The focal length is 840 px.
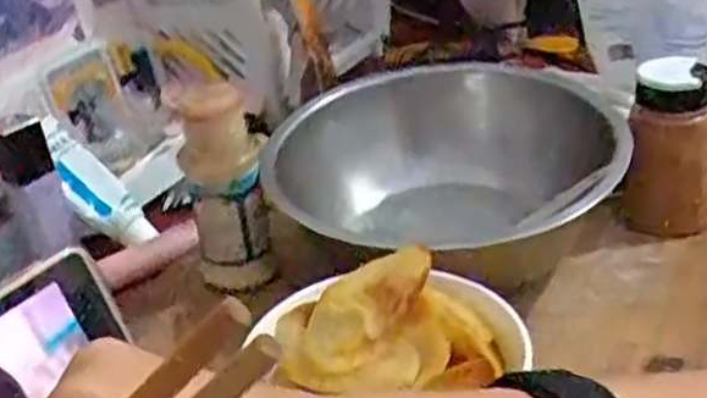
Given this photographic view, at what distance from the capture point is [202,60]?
2.668ft

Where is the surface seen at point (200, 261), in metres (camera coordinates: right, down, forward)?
(-0.097, 0.040, 0.537)

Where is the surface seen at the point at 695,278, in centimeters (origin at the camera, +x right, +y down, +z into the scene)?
(20.3, 4.8, 50.2)

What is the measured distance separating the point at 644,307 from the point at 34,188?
1.361ft

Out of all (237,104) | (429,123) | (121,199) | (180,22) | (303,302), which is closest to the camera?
(303,302)

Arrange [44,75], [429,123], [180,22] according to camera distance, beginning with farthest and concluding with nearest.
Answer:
[180,22]
[44,75]
[429,123]

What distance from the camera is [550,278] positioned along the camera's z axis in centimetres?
50.2

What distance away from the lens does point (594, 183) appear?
1.504 ft

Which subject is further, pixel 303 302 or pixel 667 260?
pixel 667 260

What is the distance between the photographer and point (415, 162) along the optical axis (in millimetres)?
587

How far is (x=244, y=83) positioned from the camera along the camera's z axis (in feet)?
2.684

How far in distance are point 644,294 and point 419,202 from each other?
0.544 ft

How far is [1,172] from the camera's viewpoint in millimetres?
600

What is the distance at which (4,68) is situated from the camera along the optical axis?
694 mm

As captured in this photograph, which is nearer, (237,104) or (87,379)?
(87,379)

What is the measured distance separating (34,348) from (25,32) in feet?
1.215

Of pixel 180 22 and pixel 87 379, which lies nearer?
pixel 87 379

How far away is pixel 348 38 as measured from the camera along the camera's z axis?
954mm

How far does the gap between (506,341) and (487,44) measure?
63.0 cm

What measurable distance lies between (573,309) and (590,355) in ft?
0.119

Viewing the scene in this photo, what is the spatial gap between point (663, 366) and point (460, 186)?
0.196 metres

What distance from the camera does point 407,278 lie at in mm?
361

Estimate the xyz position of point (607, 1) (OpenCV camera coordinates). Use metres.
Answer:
(0.200, -0.155, 0.666)
